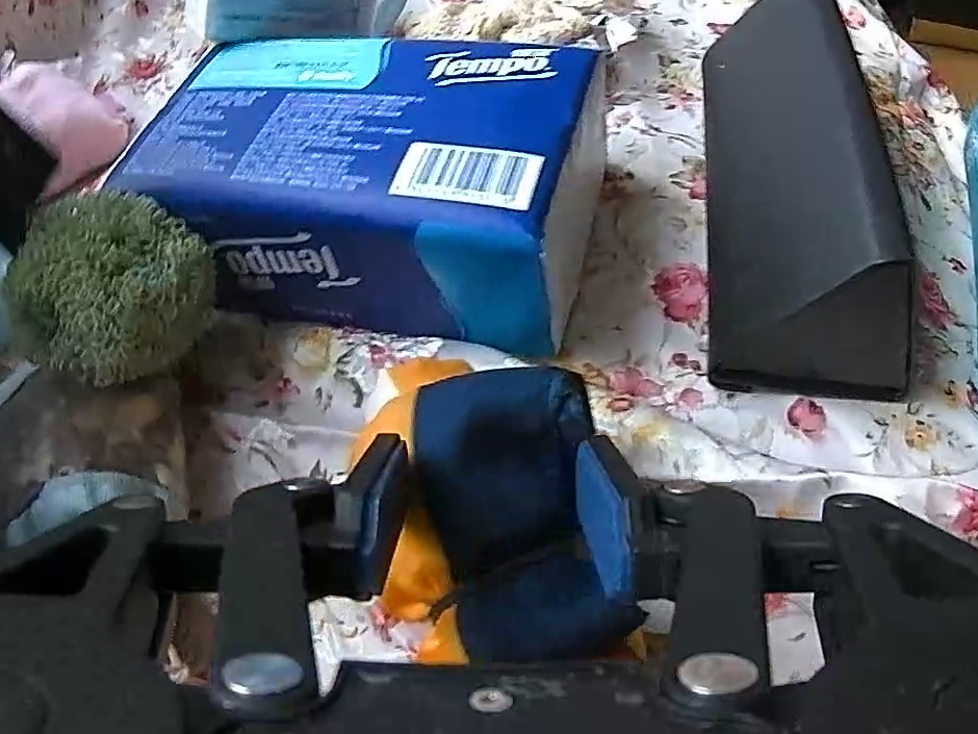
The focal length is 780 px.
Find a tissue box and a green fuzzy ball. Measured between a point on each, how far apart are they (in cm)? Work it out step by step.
Tissue box: at (368, 184), depth ≈ 21.1 cm
Green fuzzy ball: at (108, 287), depth ≈ 19.6 cm
Offset in the image plane ≈ 7.7 cm
Depth offset = 21.1 - 19.6 = 1.5 cm
Distance = √(offset in the image plane² + depth offset²) = √(7.7² + 1.5²) = 7.8 cm
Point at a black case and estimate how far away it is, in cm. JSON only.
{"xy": [807, 236], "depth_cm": 20.0}
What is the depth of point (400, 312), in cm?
23.3
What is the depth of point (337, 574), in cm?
9.5
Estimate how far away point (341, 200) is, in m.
0.210
